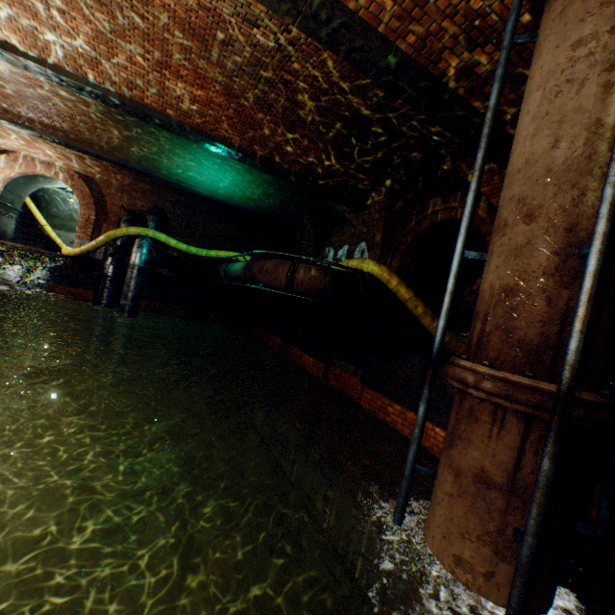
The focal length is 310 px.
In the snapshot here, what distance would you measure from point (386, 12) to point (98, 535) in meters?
10.9

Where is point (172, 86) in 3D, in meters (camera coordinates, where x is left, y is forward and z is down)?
(2.89, 6.57, -4.74)

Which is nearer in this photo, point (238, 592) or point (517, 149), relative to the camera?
point (517, 149)

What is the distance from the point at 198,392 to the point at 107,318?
5352 mm

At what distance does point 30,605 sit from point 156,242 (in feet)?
47.2

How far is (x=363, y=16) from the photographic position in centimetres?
390

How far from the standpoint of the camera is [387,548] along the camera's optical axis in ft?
8.81

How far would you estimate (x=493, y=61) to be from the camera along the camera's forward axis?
425 cm

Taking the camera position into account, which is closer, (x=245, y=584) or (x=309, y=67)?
(x=309, y=67)

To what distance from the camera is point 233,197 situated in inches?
509

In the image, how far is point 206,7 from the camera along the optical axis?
14.9ft

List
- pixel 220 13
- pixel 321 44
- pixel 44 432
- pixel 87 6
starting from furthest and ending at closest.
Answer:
pixel 44 432 → pixel 87 6 → pixel 220 13 → pixel 321 44

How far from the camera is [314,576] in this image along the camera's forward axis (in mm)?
6273

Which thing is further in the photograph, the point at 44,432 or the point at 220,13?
the point at 44,432

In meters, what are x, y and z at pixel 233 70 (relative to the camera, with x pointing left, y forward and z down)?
(1.40, 5.87, -4.52)

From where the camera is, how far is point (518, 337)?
96.3 inches

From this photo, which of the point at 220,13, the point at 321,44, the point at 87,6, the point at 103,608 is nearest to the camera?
the point at 321,44

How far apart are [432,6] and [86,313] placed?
15353 mm

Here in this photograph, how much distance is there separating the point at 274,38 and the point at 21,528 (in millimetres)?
10648

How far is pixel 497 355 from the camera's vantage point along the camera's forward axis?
2539 millimetres

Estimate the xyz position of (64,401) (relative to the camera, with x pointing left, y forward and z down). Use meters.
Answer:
(9.49, 12.03, 3.67)

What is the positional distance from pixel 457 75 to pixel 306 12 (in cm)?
232

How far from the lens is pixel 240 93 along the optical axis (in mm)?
6480
